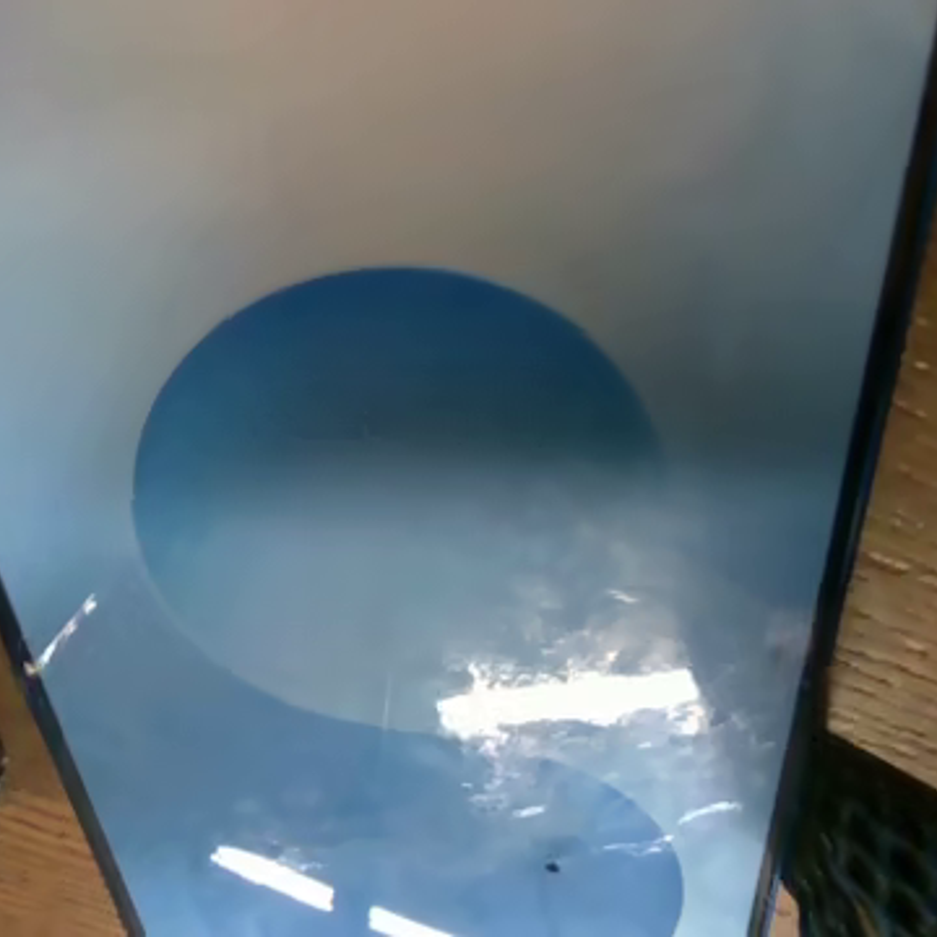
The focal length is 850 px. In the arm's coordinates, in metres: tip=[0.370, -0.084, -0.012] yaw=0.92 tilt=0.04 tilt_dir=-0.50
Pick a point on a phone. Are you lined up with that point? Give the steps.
Phone: pixel (386, 298)
Where the gripper would land: (389, 769)
Offset right in the picture: about 0.000 m
Offset up in the picture: about 0.055 m
Picture right, in the arm's axes = (cos(yaw), sin(yaw)) = (cos(0.92), sin(0.92)) = (0.606, 0.796)
Picture up, in the arm's axes = (-sin(yaw), cos(yaw)) = (-0.796, 0.606)
Move = offset right * picture right + offset up * picture up = 0.000 * (0.606, 0.796) + 0.055 * (-0.796, 0.606) = (-0.044, 0.033) m
New position = tip + move = (0.370, -0.084) + (-0.044, 0.033) = (0.326, -0.051) m
Distance to move = sqrt((-0.044)^2 + 0.033^2) = 0.055 m
Lined up (within 0.02 m)? 0.055 >= 0.02, so no
